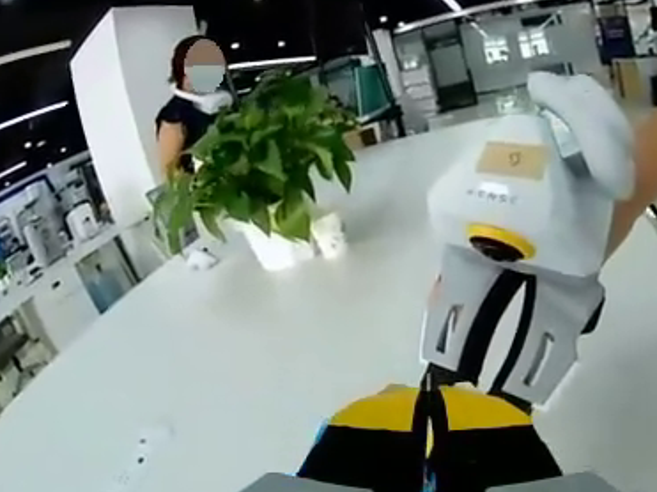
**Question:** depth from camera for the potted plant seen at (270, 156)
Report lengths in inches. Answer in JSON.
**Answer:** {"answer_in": 21.7}

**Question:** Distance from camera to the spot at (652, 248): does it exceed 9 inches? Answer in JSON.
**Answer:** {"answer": true}

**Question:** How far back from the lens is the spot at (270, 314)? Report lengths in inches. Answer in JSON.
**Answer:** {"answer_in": 22.4}

